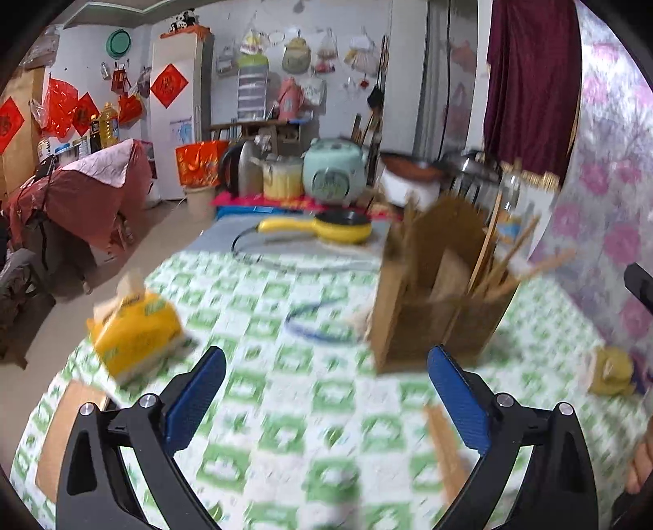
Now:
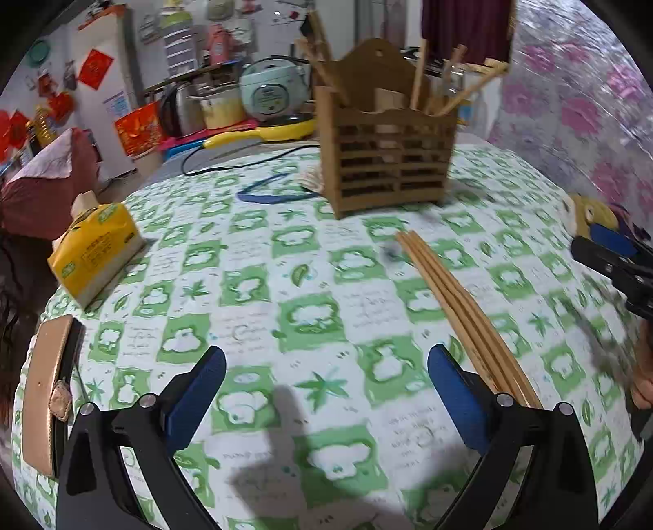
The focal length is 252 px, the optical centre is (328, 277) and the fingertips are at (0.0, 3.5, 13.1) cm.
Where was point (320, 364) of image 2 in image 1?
[335, 516]
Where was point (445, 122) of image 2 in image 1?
[498, 303]
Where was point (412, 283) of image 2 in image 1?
[425, 456]
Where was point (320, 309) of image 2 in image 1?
[344, 474]
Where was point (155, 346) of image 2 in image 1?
[195, 464]
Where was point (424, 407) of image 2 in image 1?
out of view
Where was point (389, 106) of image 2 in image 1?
[450, 283]
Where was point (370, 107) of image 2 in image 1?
[434, 275]
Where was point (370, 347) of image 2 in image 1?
[376, 509]
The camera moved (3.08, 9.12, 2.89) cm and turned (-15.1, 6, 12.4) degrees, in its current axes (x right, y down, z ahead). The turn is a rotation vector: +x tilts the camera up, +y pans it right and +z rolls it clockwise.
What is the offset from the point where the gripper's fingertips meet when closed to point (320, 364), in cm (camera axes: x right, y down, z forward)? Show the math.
In image 1: (335, 516)
Lens distortion: too large to triangulate
Depth by eye ≈ 15.0 cm
Right of the camera ≈ -0.5 cm
Down from the camera ≈ 5.4 cm
Offset = (right, down, depth) − fingertips = (-0.5, 5.4, 15.0) − (0.0, 3.5, 13.1) = (-0.5, 1.9, 1.9) cm
Between the fingers? no
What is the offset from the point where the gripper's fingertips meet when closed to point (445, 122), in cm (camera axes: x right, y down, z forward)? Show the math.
In image 1: (498, 303)
Lens distortion: too large to triangulate
Depth by eye ≈ 20.6 cm
Right of the camera ≈ 12.3 cm
Down from the camera ≈ -16.3 cm
Offset = (right, down, depth) − fingertips = (12.3, -16.3, 20.6) − (0.0, 3.5, 13.1) = (12.3, -19.8, 7.5) cm
Between the fingers? no
